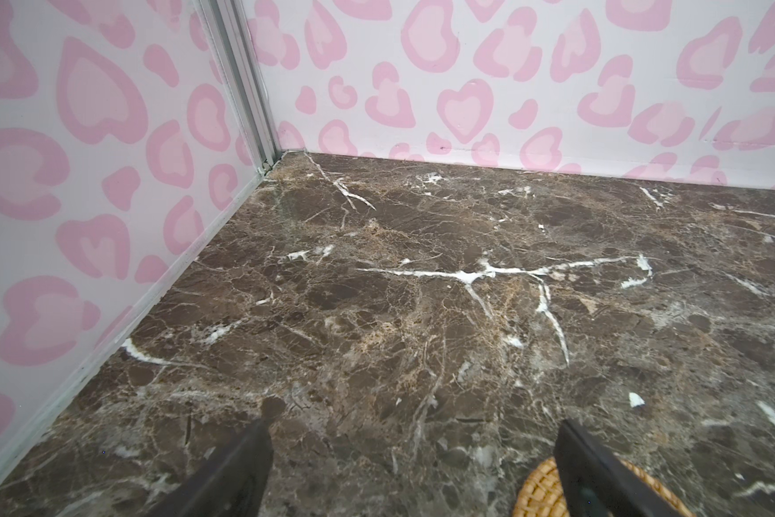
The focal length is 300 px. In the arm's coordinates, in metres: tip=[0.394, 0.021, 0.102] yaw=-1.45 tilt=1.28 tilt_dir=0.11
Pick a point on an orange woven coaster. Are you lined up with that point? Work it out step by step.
Orange woven coaster: at (541, 514)
Where the gripper would land, going straight down: (405, 505)
Gap right in the picture ~ 0.071 m
Gap up in the picture ~ -0.006 m
Picture right, in the arm's axes = (cos(yaw), sin(yaw)) = (cos(-1.45), sin(-1.45)) = (0.121, -0.993)
Picture up, in the arm's axes = (-sin(yaw), cos(yaw)) = (0.993, 0.121)
Move = gap right * picture right + gap up * picture up = 0.071 * (0.121, -0.993) + (-0.006) * (0.993, 0.121) = (0.003, -0.071) m
Target = tip + move = (0.394, 0.021) + (0.003, -0.071) = (0.397, -0.050) m
Length of the move = sqrt(0.003**2 + (-0.071)**2) = 0.071 m
Lined up (within 0.02 m)? 0.071 >= 0.02, so no
